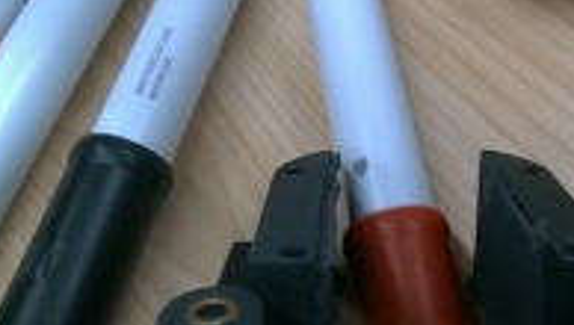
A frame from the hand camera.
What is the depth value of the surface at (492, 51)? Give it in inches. 5 inches
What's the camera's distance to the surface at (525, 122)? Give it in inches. 5 inches
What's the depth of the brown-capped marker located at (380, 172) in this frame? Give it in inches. 4 inches
